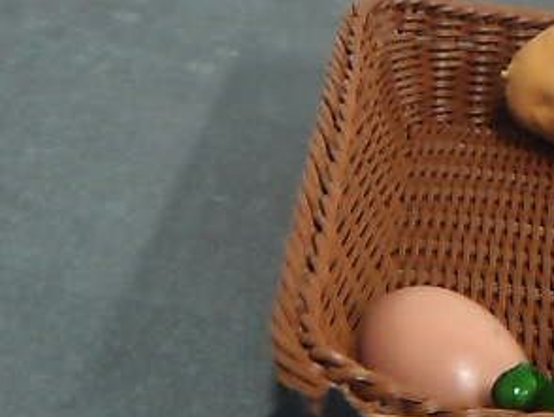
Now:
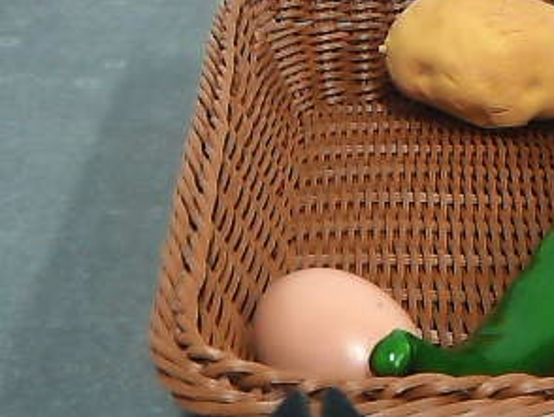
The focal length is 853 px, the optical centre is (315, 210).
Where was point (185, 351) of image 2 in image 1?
[308, 351]
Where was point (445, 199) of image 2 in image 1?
[551, 234]
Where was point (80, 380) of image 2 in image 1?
[176, 360]
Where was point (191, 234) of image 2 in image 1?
[315, 234]
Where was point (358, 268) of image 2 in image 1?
[461, 291]
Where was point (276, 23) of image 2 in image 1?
[397, 34]
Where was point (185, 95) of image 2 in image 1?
[294, 92]
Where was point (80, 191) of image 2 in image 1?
[186, 173]
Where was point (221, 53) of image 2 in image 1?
[348, 58]
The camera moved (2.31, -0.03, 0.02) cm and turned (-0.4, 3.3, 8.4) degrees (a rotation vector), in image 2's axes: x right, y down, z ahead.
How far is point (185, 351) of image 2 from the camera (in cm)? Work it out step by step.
Match in image 1: (308, 351)
Lens distortion: small
Without the rotation = (308, 351) rotated by (0.4, -3.3, -8.4) degrees = (279, 348)
Shift in x = 279 - 185 = 94 px
Pixels from centre = 279 - 315 = -36 px
Depth = (focal length × move right - pixels from centre × move ahead) / shift = (853 × 2.31 - (-36) × 0.02) / 94 = (1970.43 - (-0.72)) / 94 = 1971.15 / 94 = 21.0 cm
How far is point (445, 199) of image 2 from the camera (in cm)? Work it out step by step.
Match in image 1: (551, 234)
Lens distortion: small
Without the rotation = (551, 234) rotated by (0.4, -3.3, -8.4) degrees = (500, 197)
Shift in x = 500 - 445 = 55 px
Pixels from centre = 500 - 315 = 185 px
Depth = (focal length × move right - pixels from centre × move ahead) / shift = (853 × 2.31 - 185 × 0.02) / 55 = (1970.43 - 3.7) / 55 = 1966.73 / 55 = 35.8 cm
